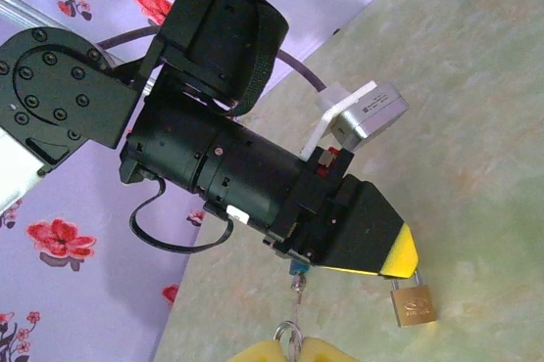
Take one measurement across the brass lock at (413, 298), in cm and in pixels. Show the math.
Physical size ≈ 2.6 cm
Edge pixels: (393, 304), (430, 294)
Size in pixels = √((430 − 393)² + (304 − 294)²) = 38 px
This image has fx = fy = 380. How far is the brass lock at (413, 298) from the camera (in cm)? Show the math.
Depth = focal length × physical size / size in pixels = 380 × 2.6 / 38 = 26.0 cm
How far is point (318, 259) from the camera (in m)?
0.232
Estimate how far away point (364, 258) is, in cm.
23.2
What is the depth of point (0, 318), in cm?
64.4
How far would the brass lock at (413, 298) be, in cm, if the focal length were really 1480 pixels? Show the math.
Depth = focal length × physical size / size in pixels = 1480 × 2.6 / 38 = 101.3 cm
